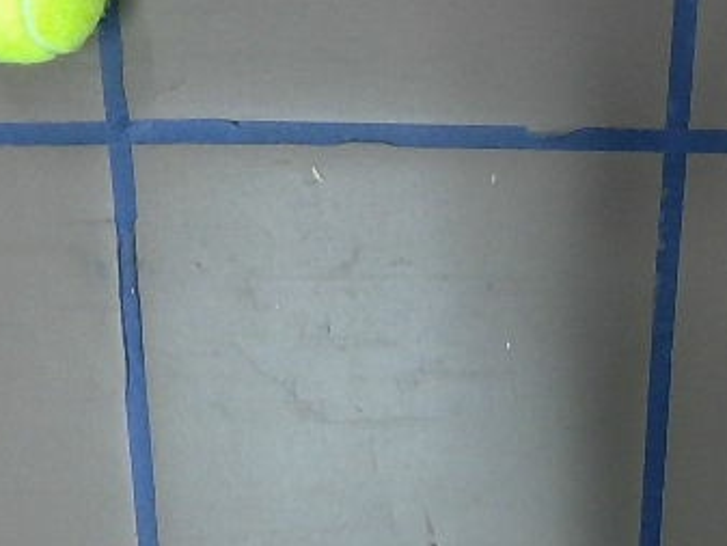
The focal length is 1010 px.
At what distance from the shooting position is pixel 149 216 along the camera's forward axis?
0.464m

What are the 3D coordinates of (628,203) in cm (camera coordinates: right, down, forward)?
(11.5, -3.0, 43.2)

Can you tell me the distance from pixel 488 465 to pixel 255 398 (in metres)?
0.112

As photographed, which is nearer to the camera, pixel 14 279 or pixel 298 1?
pixel 298 1

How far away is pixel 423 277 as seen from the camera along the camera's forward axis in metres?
0.451

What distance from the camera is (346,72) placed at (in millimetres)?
439

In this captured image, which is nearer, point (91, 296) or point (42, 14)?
point (42, 14)

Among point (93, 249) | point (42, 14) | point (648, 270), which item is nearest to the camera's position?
point (42, 14)

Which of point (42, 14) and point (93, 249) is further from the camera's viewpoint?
point (93, 249)

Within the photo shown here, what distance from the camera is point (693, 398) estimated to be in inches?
17.45

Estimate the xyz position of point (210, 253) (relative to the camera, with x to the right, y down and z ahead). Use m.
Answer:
(-0.067, -0.008, 0.463)

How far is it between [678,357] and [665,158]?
89 millimetres

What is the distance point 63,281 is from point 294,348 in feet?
0.349

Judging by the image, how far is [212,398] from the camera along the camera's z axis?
0.476 meters

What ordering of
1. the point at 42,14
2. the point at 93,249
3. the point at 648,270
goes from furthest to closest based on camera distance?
1. the point at 93,249
2. the point at 648,270
3. the point at 42,14

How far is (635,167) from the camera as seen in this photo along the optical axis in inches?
16.87

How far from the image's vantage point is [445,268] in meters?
0.449

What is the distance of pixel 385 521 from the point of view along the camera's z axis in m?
0.476

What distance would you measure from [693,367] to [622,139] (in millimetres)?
108

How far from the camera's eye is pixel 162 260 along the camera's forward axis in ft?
1.530

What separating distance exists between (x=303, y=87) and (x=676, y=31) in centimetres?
15.8

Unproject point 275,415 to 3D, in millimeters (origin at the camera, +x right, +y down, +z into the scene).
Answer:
(-41, 66, 473)

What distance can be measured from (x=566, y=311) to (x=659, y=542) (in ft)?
0.400
